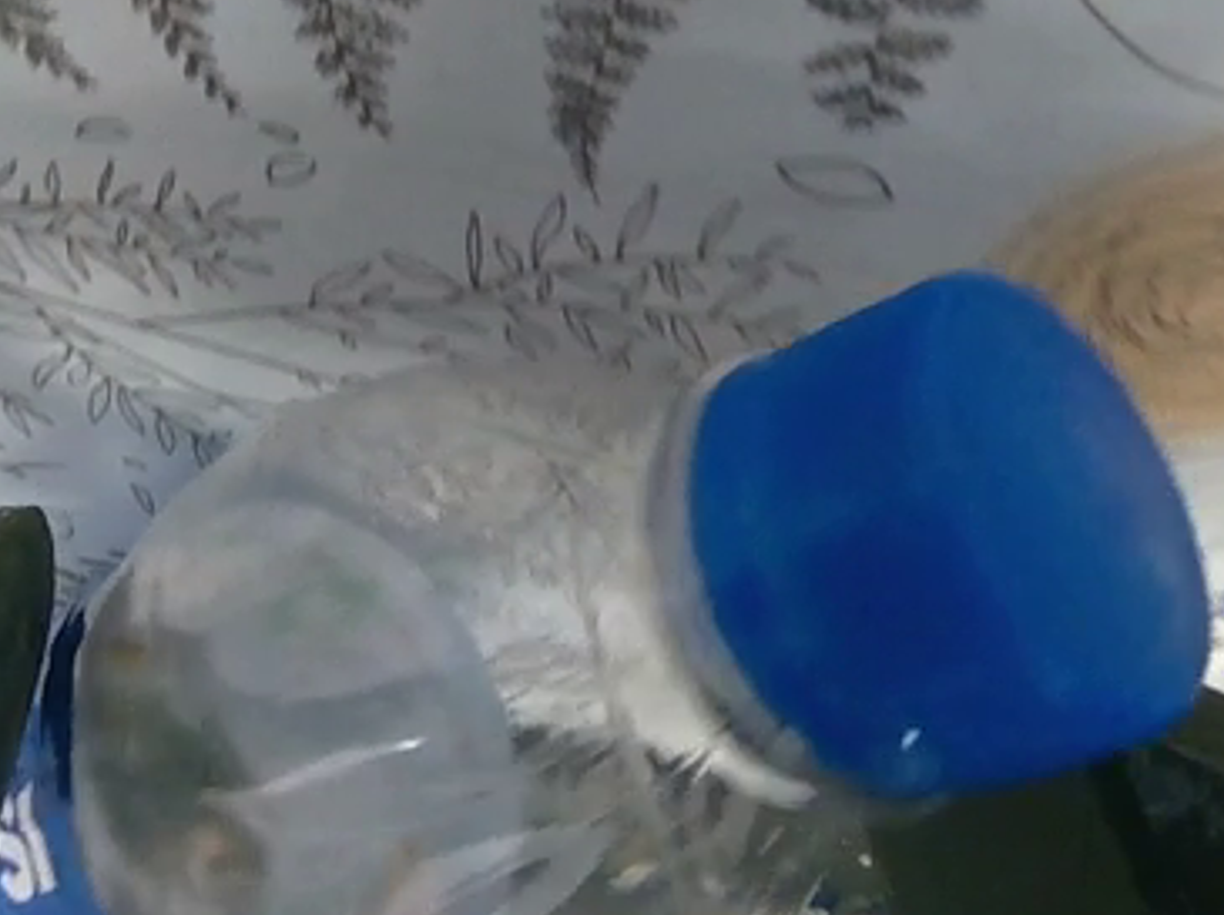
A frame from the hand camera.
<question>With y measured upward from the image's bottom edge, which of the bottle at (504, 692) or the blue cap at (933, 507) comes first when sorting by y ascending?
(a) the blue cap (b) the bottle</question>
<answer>(b) the bottle</answer>
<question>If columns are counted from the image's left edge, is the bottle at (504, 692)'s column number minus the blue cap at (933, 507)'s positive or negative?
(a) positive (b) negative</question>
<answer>(b) negative</answer>
